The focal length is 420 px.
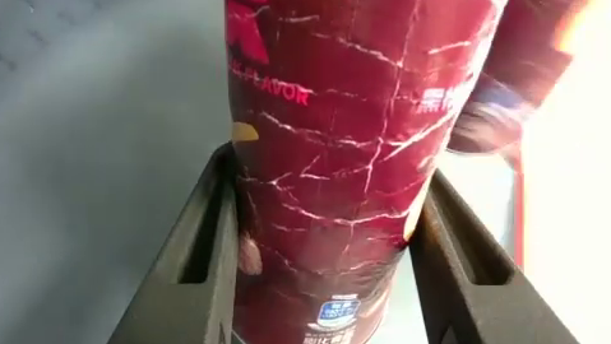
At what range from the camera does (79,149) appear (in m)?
0.219

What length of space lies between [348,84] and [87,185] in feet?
0.591

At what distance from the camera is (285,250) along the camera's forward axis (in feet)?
0.328

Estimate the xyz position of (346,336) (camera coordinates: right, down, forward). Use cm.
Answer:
(1.2, 4.9, 12.3)

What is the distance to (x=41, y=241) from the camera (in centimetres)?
18.4

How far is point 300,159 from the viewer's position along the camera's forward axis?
0.083m

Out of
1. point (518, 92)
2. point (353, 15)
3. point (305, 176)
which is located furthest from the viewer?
point (518, 92)

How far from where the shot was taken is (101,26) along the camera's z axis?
287mm

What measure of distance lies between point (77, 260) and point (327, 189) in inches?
5.82

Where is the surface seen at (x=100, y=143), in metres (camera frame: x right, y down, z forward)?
(-0.113, -0.016, 0.224)

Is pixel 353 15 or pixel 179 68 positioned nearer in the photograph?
pixel 353 15

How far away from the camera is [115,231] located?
194 millimetres

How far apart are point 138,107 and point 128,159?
0.141 ft

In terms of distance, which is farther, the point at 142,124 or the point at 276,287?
the point at 142,124

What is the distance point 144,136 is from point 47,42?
9.5cm

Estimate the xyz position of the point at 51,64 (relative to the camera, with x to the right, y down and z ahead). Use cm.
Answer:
(-15.8, -6.7, 25.3)

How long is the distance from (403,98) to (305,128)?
0.018 meters

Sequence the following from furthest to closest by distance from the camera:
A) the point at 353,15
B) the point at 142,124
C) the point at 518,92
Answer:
the point at 142,124, the point at 518,92, the point at 353,15

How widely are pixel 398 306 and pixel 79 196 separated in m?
0.163

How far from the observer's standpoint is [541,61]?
160mm

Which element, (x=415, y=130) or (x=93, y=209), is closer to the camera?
(x=415, y=130)

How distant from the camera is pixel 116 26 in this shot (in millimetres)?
293

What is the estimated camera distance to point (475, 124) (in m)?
0.189
